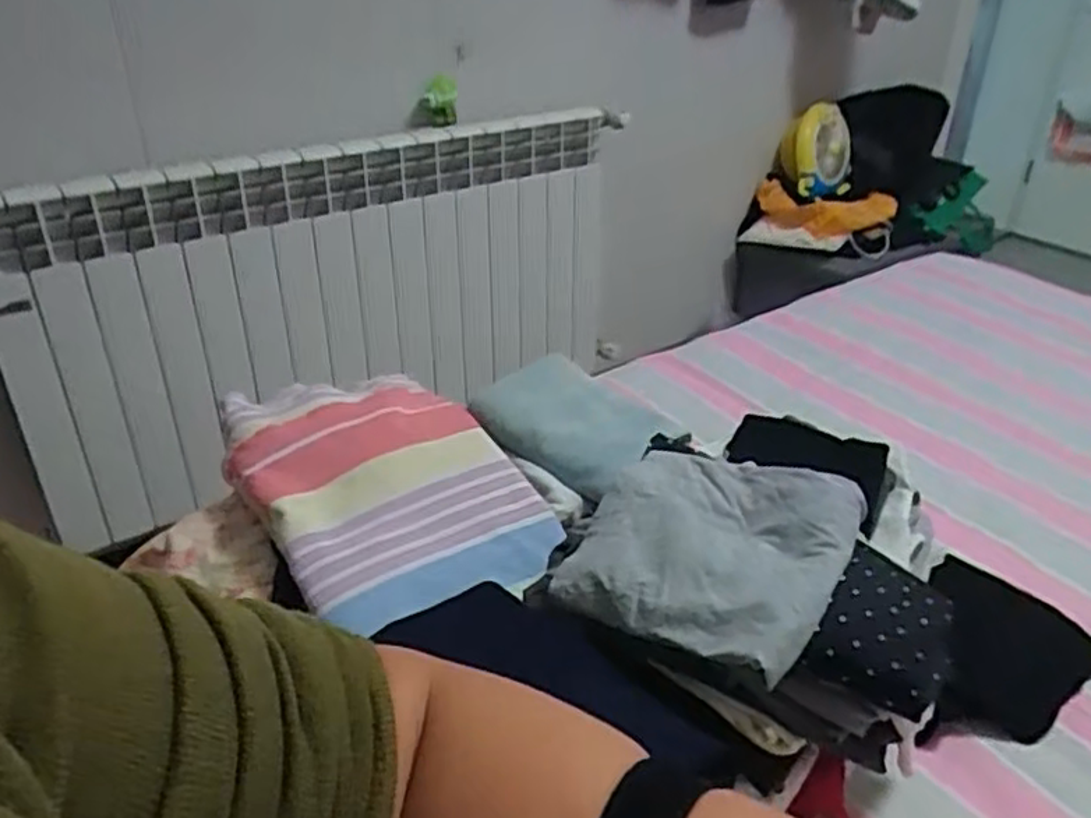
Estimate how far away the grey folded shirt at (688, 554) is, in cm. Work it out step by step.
Endpoints: (596, 506), (830, 598)
Physical size: about 22.5 cm
Apparent size = sqrt((830 - 596)^2 + (598 - 506)^2) = 251 px
Focal length: about 850 px
Depth = focal length * physical size / apparent size = 850 * 22.5 / 251 = 76.2 cm
